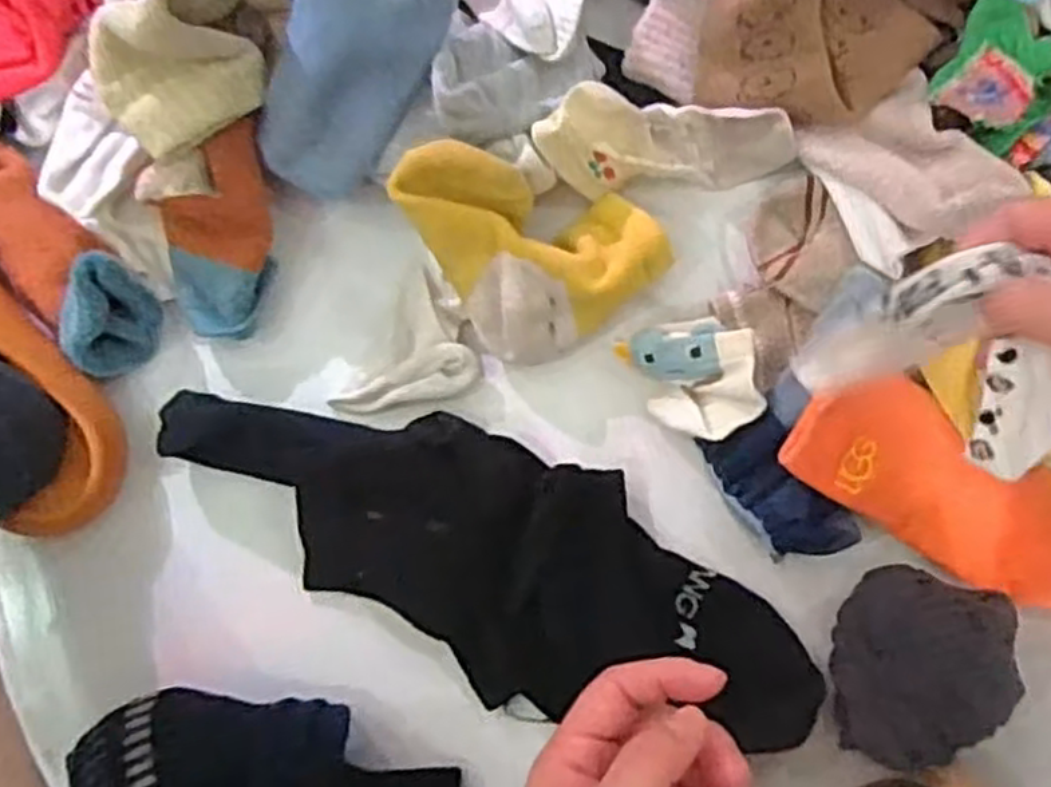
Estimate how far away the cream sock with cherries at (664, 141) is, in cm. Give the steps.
Endpoints: (532, 146), (791, 125)
True size ≈ 13.2 cm
Apparent size = √((791 − 532)² + (146 − 125)²) = 260 px
Focal length ≈ 960 px
Distance from the camera = focal length × true size / apparent size = 960 × 13.2 / 260 = 48.7 cm
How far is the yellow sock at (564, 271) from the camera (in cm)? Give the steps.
Endpoints: (429, 142), (557, 355)
True size ≈ 12.3 cm
Apparent size = √((557 − 429)² + (355 − 142)²) = 249 px
Distance from the camera = focal length × true size / apparent size = 960 × 12.3 / 249 = 47.4 cm
